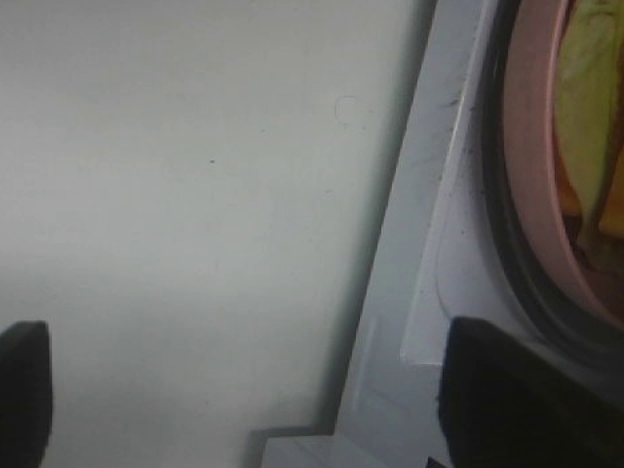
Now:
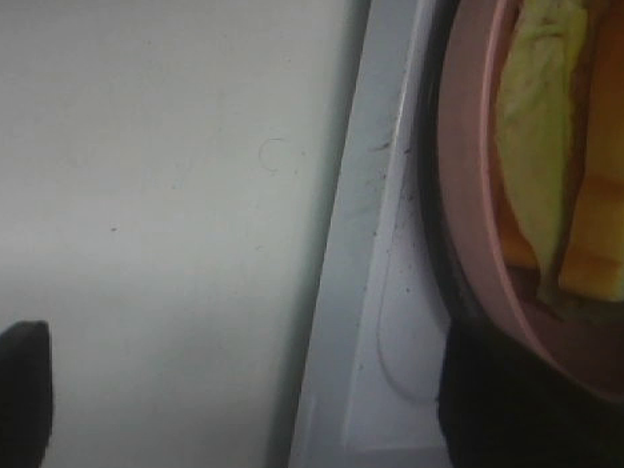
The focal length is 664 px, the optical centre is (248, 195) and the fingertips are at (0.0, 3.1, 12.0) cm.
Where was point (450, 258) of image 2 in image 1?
[504, 203]
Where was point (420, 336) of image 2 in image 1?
[470, 273]
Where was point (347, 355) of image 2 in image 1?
[408, 282]
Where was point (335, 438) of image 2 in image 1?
[395, 351]
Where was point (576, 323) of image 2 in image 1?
[606, 273]
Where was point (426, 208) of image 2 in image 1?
[484, 161]
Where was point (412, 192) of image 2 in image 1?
[473, 146]
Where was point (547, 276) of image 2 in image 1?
[588, 223]
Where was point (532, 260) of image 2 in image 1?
[576, 208]
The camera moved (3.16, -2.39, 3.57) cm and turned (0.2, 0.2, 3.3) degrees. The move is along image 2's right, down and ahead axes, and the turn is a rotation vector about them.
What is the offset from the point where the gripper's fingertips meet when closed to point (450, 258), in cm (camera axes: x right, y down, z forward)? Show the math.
Match in image 1: (504, 203)
Lens distortion: small
Without the rotation = (504, 203) rotated by (-0.2, -0.2, -3.3) degrees = (501, 191)
Disparity in y = 191 - 258 = -67 px
Pixels from centre = 191 - 195 = -4 px
Depth = (focal length · move down - pixels from centre · move ahead) / disparity = (664 · (-2.39) - (-4) · 3.57) / (-67) = (-1586.96 - (-14.28)) / (-67) = -1572.68 / (-67) = 23.5 cm
Right of the camera = (x - centre x) · depth / focal length = (450 - 248) · 23.5 / 664 = 7.1 cm
Down from the camera = (y - centre y) · depth / focal length = (258 - 195) · 23.5 / 664 = 2.2 cm
Offset = (right, down, depth) - fingertips = (7.1, 2.2, 23.5) - (0.0, 3.1, 12.0) = (7.1, -0.9, 11.5) cm
Would the fingertips close on that exact spot? no
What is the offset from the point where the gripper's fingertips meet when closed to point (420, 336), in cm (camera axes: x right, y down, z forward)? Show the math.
Match in image 1: (470, 273)
Lens distortion: small
Without the rotation = (470, 273) rotated by (-0.2, -0.2, -3.3) degrees = (472, 262)
Disparity in y = 262 - 336 = -74 px
Pixels from centre = 262 - 195 = 67 px
Depth = (focal length · move down - pixels from centre · move ahead) / disparity = (664 · (-2.39) - 67 · 3.57) / (-74) = (-1586.96 - 239.19) / (-74) = -1826.15 / (-74) = 24.7 cm
Right of the camera = (x - centre x) · depth / focal length = (420 - 248) · 24.7 / 664 = 6.4 cm
Down from the camera = (y - centre y) · depth / focal length = (336 - 195) · 24.7 / 664 = 5.2 cm
Offset = (right, down, depth) - fingertips = (6.4, 5.2, 24.7) - (0.0, 3.1, 12.0) = (6.4, 2.1, 12.7) cm
Would the fingertips close on that exact spot? no
